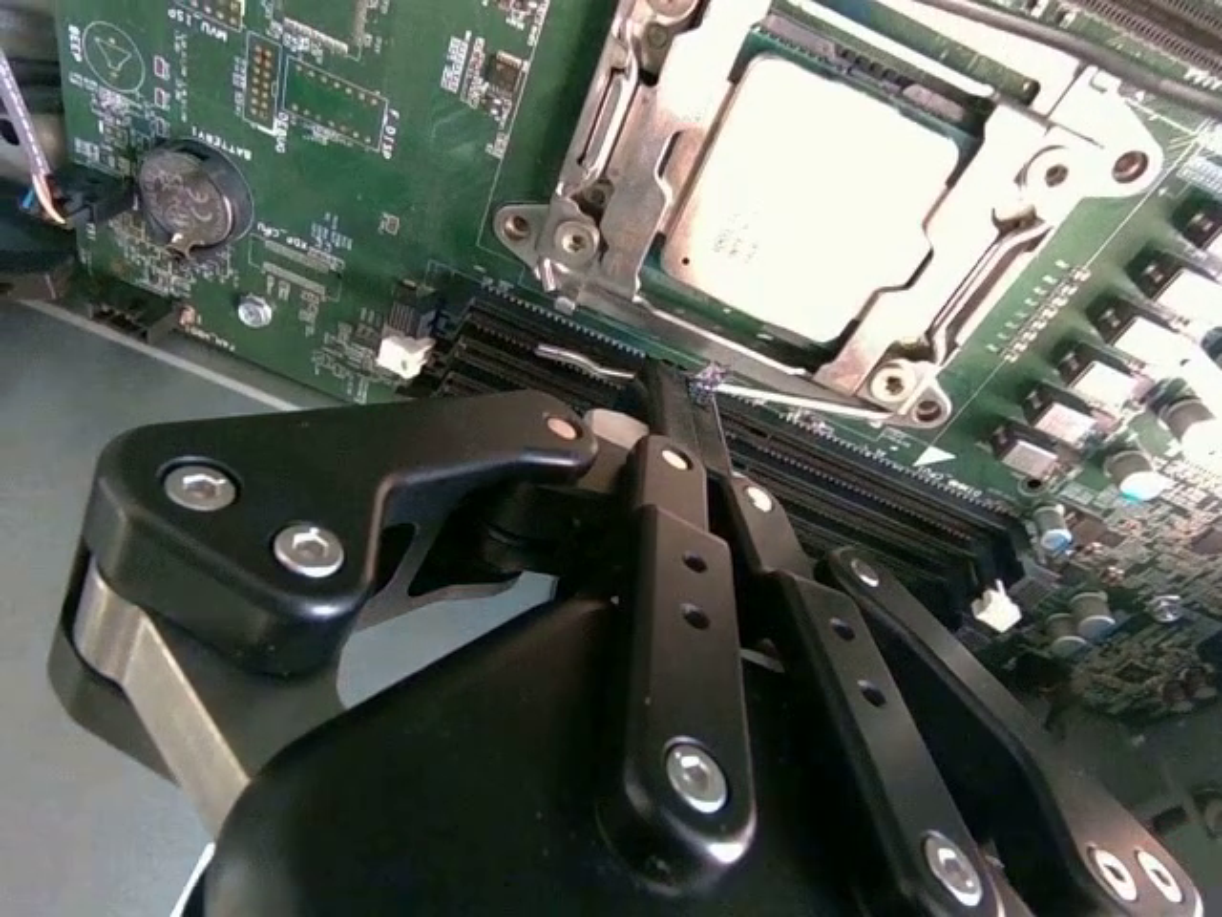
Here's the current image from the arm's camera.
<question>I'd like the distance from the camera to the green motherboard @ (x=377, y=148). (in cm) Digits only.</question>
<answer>14.8</answer>
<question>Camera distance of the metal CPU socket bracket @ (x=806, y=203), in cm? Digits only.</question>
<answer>13.2</answer>
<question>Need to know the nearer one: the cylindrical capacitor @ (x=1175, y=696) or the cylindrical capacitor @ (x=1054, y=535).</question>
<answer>cylindrical capacitor @ (x=1054, y=535)</answer>
